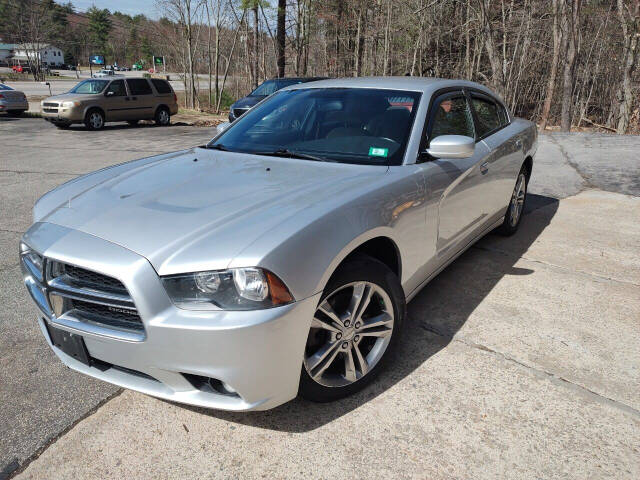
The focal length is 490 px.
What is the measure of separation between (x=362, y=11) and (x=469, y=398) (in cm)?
2239

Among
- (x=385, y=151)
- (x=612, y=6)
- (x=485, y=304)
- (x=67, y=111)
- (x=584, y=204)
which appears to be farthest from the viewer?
(x=612, y=6)

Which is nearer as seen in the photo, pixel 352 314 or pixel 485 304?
pixel 352 314

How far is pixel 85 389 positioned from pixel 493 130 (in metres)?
3.68

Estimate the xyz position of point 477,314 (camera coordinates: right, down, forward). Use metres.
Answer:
(1.08, 0.51, 3.39)

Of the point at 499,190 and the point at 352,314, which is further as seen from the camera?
the point at 499,190

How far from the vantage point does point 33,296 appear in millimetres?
2357

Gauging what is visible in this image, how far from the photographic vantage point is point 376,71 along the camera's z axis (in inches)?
898

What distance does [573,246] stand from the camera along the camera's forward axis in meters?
4.85

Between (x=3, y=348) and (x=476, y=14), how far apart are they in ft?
61.4

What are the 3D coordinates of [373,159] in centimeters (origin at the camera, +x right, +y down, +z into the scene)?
(32, -48, 295)

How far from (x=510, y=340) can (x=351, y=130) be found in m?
1.66

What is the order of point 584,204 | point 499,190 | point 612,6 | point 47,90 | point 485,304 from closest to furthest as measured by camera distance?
1. point 485,304
2. point 499,190
3. point 584,204
4. point 612,6
5. point 47,90

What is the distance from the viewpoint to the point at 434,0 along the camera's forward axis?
18.6 meters

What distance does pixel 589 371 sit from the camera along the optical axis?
274 centimetres

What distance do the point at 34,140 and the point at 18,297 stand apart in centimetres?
1133

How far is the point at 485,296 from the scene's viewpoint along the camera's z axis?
12.1 ft

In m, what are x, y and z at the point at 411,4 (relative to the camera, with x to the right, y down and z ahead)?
(3.64, -9.36, 19.62)

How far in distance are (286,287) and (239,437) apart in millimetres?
801

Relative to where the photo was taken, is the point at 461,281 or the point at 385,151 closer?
the point at 385,151

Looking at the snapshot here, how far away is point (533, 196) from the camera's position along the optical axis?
271 inches

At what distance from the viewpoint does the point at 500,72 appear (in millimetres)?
17078

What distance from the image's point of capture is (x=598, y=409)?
95.5 inches
